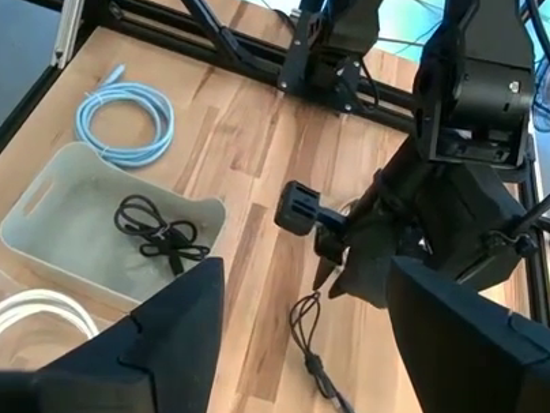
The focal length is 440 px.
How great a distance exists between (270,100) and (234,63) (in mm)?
82

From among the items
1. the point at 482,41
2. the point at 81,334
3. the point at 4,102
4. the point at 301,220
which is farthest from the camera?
the point at 4,102

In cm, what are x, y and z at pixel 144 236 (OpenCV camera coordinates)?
(-14.9, 3.4, 50.4)

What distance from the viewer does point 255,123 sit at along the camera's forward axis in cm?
66.7

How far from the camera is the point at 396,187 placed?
1.202ft

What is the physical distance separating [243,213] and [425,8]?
2.46m

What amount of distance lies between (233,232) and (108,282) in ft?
0.53

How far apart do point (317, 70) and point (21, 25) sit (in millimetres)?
1671

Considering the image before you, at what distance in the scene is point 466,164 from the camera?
1.040 ft

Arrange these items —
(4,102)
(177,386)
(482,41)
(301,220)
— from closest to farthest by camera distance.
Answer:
(177,386) → (482,41) → (301,220) → (4,102)

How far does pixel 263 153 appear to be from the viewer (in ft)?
2.11

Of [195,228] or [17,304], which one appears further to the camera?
[195,228]

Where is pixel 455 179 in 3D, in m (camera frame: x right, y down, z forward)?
(0.128, -0.019, 0.316)

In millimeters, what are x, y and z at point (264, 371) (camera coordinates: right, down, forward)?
(-11, 181, 488)

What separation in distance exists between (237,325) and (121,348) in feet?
1.51

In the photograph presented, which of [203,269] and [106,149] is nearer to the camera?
[203,269]

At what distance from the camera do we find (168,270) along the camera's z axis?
515 millimetres

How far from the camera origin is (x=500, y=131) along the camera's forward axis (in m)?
0.32

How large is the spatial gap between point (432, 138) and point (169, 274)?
0.33m

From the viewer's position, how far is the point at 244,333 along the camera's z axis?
0.51 metres

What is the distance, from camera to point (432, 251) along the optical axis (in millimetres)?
319

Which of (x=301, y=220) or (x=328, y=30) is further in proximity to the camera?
(x=328, y=30)

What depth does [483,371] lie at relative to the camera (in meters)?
0.07
